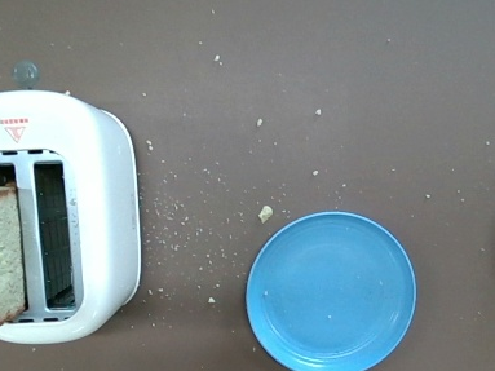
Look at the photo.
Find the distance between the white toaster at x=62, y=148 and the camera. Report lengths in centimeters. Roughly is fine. Approximately 42 centimeters.
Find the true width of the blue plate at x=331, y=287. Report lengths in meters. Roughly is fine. Approximately 0.20 meters.
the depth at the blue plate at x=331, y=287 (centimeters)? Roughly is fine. Approximately 60 centimeters.
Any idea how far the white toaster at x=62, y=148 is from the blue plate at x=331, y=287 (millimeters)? Approximately 342 millimeters.
